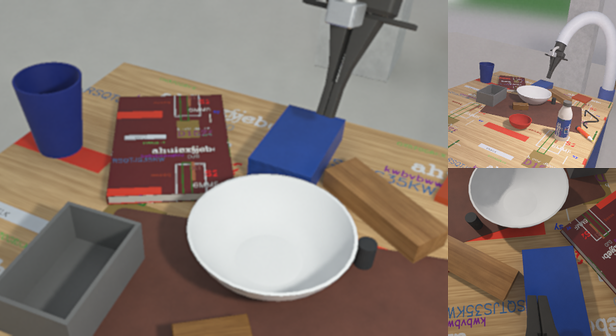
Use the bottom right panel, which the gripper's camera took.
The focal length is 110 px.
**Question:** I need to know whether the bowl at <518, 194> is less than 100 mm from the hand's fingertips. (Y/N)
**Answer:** N

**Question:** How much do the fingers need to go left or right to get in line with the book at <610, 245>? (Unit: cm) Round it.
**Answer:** right by 14 cm

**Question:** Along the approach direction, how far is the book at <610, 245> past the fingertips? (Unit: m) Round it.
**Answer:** roughly 0.09 m

